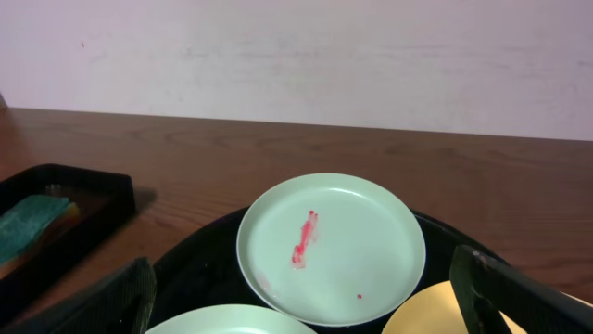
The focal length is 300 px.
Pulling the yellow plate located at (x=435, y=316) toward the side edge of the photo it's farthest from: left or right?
left
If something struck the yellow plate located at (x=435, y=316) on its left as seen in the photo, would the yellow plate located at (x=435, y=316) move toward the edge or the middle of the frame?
the edge
